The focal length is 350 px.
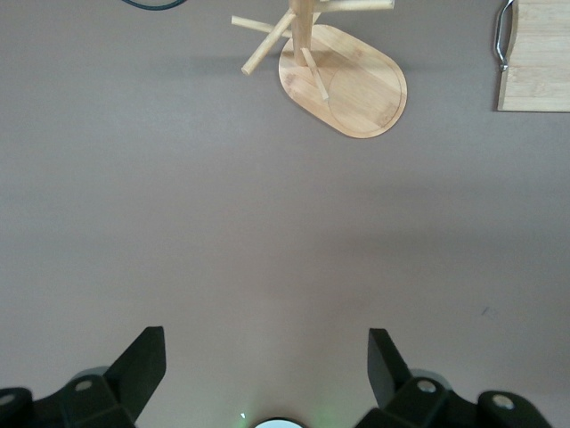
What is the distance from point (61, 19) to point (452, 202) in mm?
729

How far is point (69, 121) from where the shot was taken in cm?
59.8

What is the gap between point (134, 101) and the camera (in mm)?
587

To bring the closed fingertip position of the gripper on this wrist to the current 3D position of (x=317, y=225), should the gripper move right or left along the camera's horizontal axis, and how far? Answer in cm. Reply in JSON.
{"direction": "right", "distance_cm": 6.3}

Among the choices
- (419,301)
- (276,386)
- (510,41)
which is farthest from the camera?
(276,386)

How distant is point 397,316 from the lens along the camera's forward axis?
650mm

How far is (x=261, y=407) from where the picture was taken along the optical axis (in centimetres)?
70.2

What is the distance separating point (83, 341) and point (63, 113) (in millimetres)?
440

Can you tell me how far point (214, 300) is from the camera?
0.657 m

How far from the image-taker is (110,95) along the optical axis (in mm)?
587

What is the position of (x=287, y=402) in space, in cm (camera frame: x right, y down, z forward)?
(-0.1, 37.5, 69.8)

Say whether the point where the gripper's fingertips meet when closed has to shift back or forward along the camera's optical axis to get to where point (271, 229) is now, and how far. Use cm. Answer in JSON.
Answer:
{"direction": "forward", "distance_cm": 46.1}

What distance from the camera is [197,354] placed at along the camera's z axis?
2.241ft

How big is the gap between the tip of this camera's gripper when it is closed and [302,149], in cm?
46.7

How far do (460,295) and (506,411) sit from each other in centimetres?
61.2

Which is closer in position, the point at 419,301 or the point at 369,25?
the point at 369,25

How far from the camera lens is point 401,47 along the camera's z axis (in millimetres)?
554

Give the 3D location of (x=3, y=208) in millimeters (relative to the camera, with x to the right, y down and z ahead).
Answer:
(-528, -18, 635)

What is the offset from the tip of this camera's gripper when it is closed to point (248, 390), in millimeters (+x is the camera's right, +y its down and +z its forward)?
(-70, 288, 531)

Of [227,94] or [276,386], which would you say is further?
[276,386]

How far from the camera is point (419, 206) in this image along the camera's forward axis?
1.987 feet

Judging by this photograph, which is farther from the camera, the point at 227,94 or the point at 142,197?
the point at 142,197

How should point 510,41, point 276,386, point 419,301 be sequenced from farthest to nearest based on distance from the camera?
point 276,386, point 419,301, point 510,41

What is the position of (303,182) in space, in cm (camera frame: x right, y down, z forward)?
(2.7, -6.2, 60.5)

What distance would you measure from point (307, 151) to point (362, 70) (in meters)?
0.154

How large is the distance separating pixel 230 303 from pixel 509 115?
590 millimetres

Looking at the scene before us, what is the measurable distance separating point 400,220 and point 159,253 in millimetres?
443
